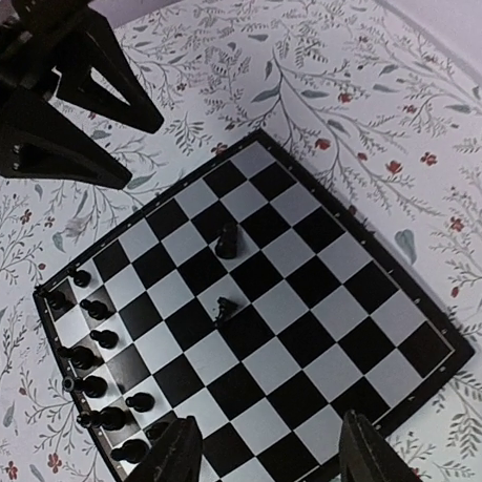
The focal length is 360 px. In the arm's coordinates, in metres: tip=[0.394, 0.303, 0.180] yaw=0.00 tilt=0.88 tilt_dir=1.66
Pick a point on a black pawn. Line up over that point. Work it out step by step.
Black pawn: at (106, 338)
Going straight down, the gripper lands at: (293, 415)
Error right in the picture ≈ -0.146 m
Error up in the picture ≈ 0.057 m
Picture right, in the arm's axes = (cos(yaw), sin(yaw)) = (cos(0.00), sin(0.00)) = (1.000, 0.000)
Picture up, in the arm's axes = (-sin(yaw), cos(yaw)) = (0.000, 1.000)
Move = error right × picture right + error up × picture up = -0.146 × (1.000, 0.000) + 0.057 × (0.000, 1.000) = (-0.146, 0.057) m
Target = tip + move = (0.394, 0.303) + (-0.146, 0.057) = (0.248, 0.360) m
Length of the move = √((-0.146)² + 0.057²) = 0.157 m
Lined up already (within 0.02 m)? 0.157 ≥ 0.02, so no
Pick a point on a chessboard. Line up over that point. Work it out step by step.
Chessboard: at (295, 331)
Going straight down, the gripper lands at: (293, 415)
Error right in the picture ≈ 0.004 m
Error up in the picture ≈ 0.062 m
Picture right, in the arm's axes = (cos(yaw), sin(yaw)) = (cos(0.00), sin(0.00)) = (1.000, 0.000)
Picture up, in the arm's axes = (-sin(yaw), cos(yaw)) = (0.000, 1.000)
Move = error right × picture right + error up × picture up = 0.004 × (1.000, 0.000) + 0.062 × (0.000, 1.000) = (0.004, 0.062) m
Target = tip + move = (0.394, 0.303) + (0.004, 0.062) = (0.398, 0.365) m
Length of the move = √(0.004² + 0.062²) = 0.062 m
Lined up already (within 0.02 m)? 0.062 ≥ 0.02, so no
